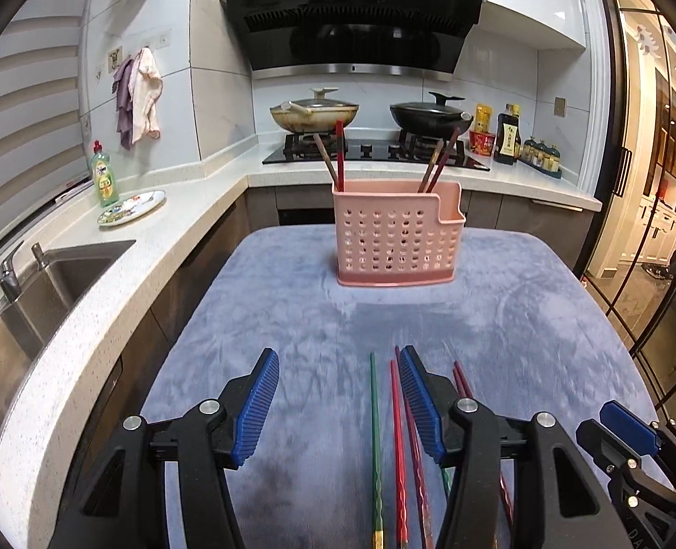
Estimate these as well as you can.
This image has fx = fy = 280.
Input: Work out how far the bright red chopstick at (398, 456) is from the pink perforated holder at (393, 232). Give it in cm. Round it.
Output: 27 centimeters
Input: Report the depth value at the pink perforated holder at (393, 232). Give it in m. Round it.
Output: 0.36 meters
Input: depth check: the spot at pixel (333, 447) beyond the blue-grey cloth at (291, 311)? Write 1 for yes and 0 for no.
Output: 0
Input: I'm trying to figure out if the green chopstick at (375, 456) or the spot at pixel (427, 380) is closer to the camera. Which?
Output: the spot at pixel (427, 380)
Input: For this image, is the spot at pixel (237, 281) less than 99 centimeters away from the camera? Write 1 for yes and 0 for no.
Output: 1
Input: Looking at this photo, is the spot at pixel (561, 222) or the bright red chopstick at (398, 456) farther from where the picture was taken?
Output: the spot at pixel (561, 222)
